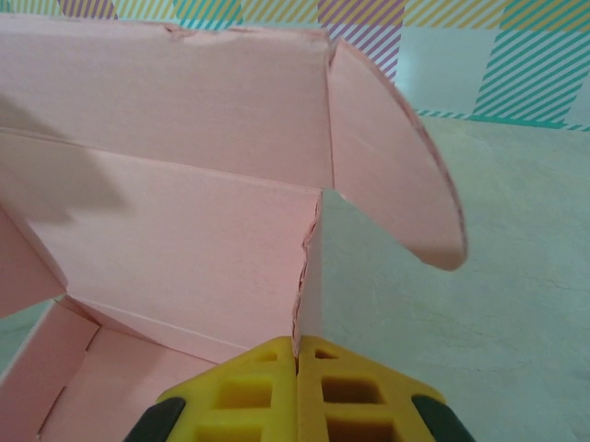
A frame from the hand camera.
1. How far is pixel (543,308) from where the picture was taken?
~22.8 cm.
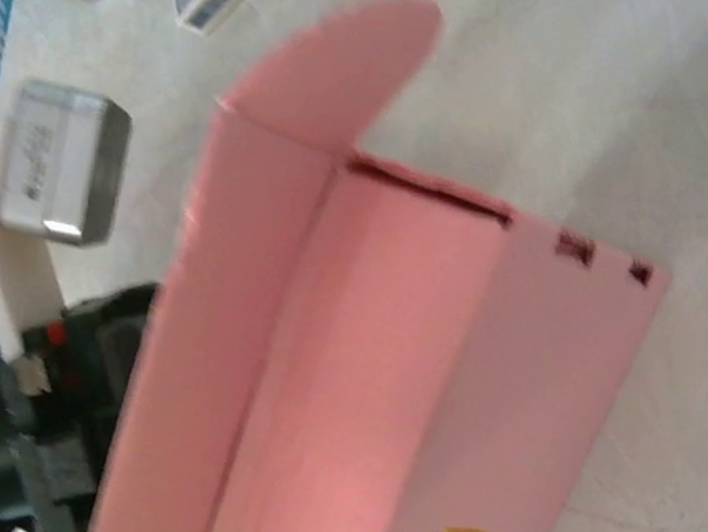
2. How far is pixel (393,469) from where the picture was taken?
~11.7 cm.
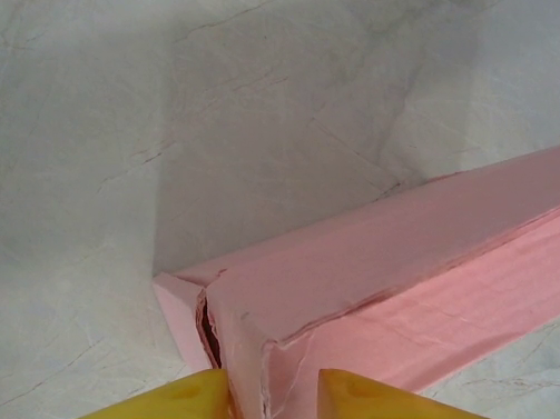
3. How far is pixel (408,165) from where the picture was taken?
~23.7 cm.
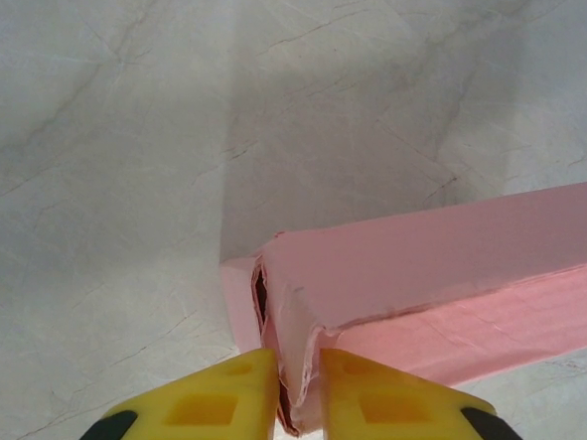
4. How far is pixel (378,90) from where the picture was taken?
~22.0 cm.
